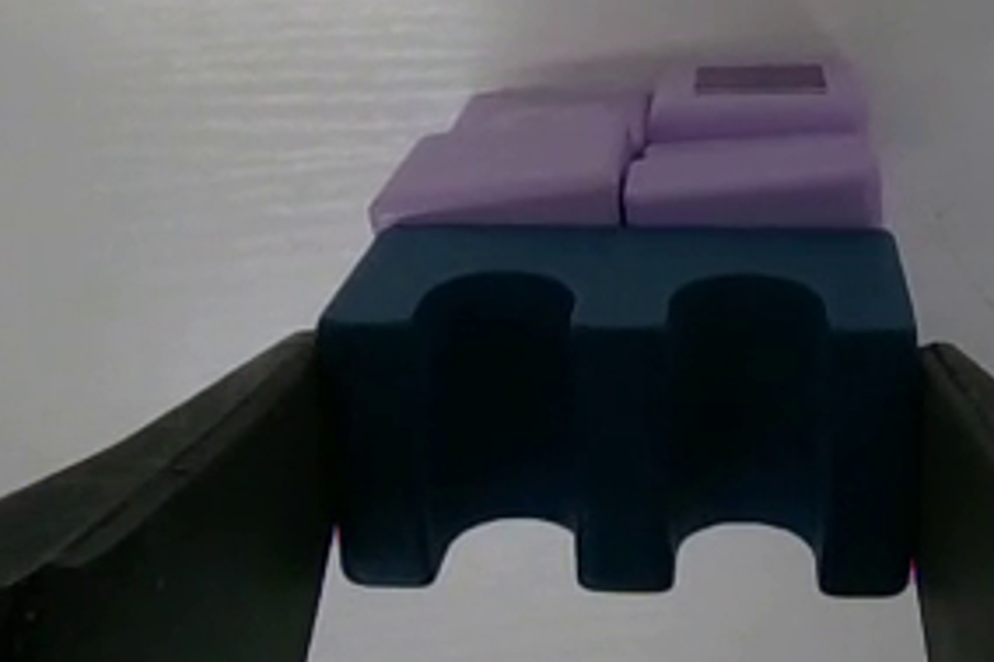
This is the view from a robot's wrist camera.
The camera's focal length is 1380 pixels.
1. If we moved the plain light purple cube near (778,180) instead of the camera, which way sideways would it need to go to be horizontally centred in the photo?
left
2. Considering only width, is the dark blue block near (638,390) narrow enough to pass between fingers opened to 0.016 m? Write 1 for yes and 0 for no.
0
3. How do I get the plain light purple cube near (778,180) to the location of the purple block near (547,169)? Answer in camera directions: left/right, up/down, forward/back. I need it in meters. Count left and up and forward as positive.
[+0.027, +0.001, +0.005]
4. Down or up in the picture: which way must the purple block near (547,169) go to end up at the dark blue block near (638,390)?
down
